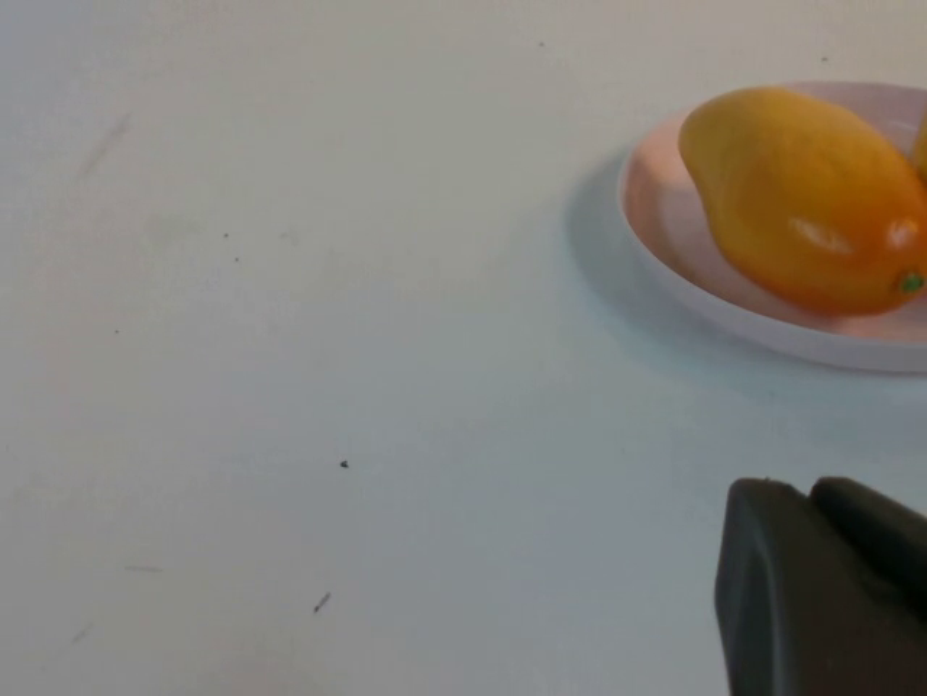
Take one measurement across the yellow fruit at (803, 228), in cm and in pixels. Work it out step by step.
True span: about 7.9 cm
Endpoints: (803, 96), (803, 306)
Span in the image = 306 - 96 = 210 px
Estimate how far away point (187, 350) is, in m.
0.357
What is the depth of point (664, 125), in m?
0.415
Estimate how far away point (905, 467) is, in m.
0.271
